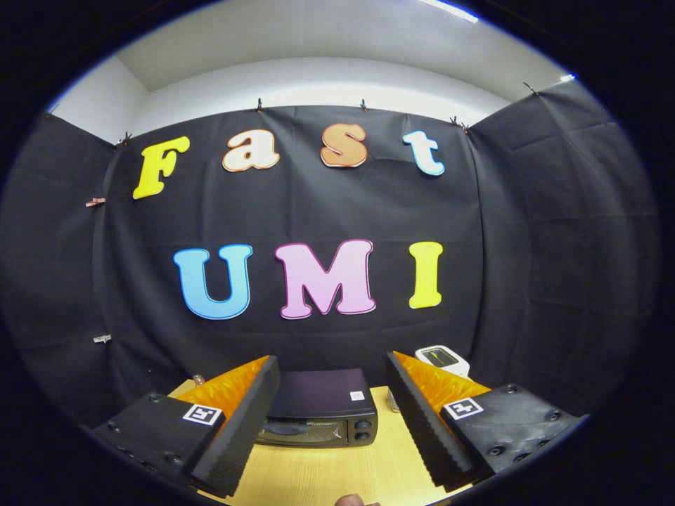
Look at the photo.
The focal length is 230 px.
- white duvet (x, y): not in this picture
- camera-nearest of the dark toaster oven and the surface at (x=423, y=290): dark toaster oven
- the surface at (x=386, y=151) z distance from camera (meters): 0.954
